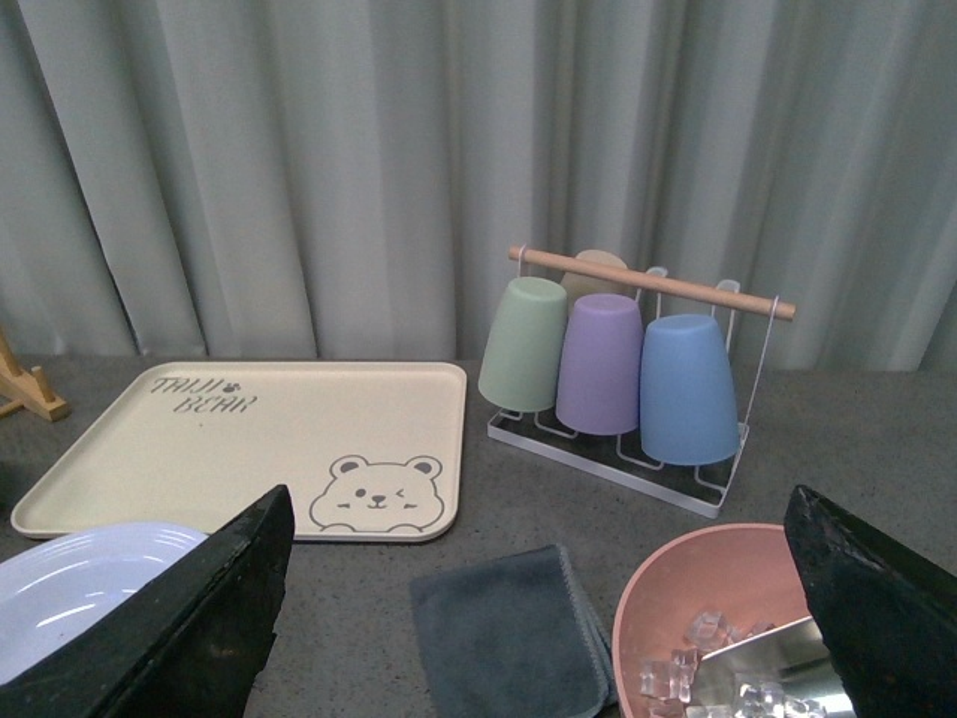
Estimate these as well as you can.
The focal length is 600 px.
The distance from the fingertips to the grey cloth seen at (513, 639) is 34 cm.
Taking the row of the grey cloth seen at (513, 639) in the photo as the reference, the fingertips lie above it.
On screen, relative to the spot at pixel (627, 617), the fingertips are higher.
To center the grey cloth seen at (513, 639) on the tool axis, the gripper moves 1 cm right and 29 cm down.
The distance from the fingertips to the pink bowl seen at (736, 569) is 33 cm.
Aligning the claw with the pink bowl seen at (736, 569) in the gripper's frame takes 15 cm right and 23 cm down.
